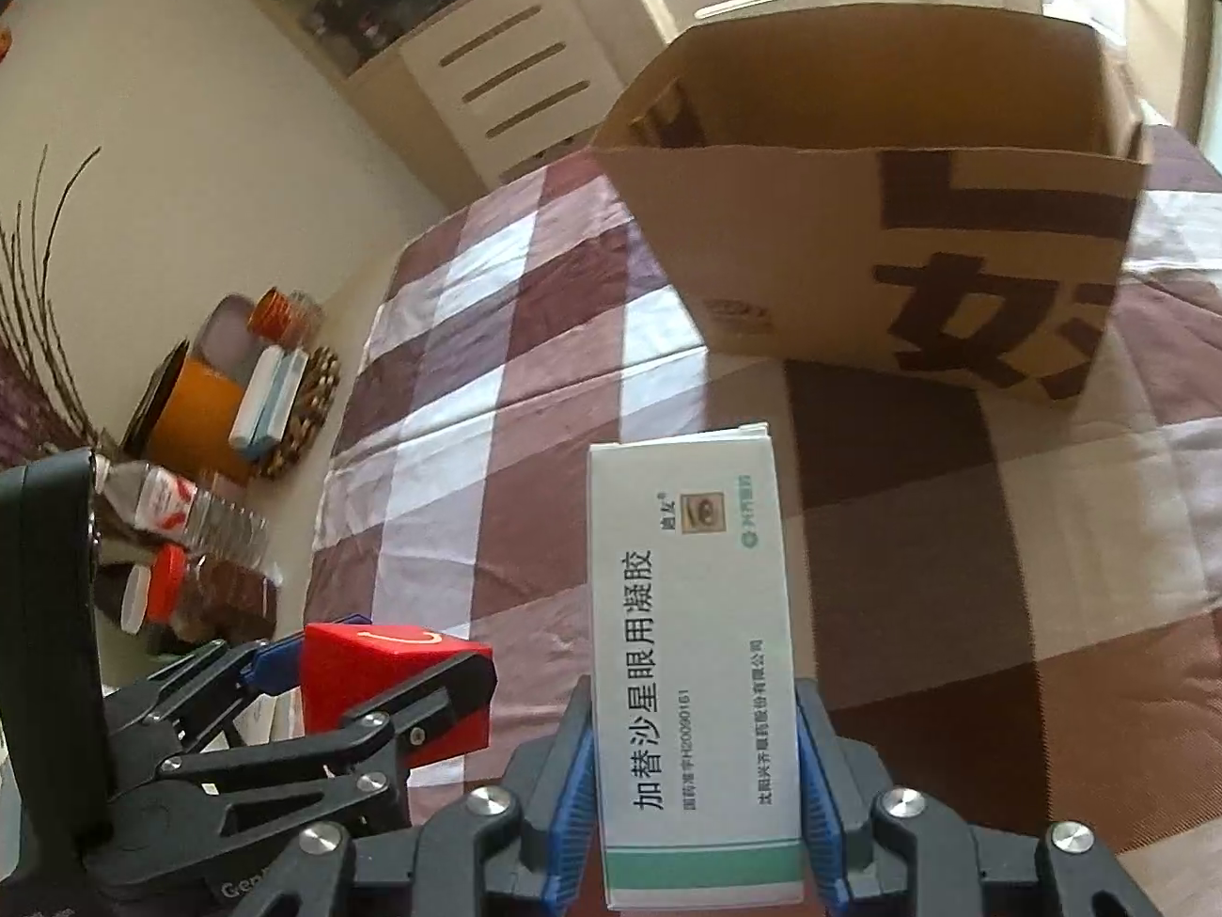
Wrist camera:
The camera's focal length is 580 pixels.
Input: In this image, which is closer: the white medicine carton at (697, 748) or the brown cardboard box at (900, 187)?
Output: The white medicine carton.
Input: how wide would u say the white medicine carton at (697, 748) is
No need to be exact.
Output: ~4 centimetres.
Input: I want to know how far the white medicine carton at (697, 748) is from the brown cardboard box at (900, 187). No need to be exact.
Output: ~19 centimetres.
